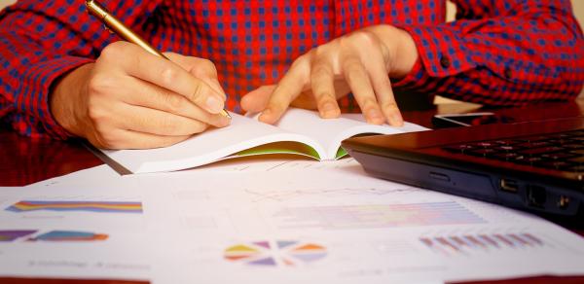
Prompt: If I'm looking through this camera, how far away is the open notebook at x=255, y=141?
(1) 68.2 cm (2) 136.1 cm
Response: (1)

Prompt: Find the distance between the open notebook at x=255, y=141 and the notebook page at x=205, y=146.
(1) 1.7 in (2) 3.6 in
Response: (1)

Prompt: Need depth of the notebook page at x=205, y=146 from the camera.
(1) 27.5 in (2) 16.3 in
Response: (1)

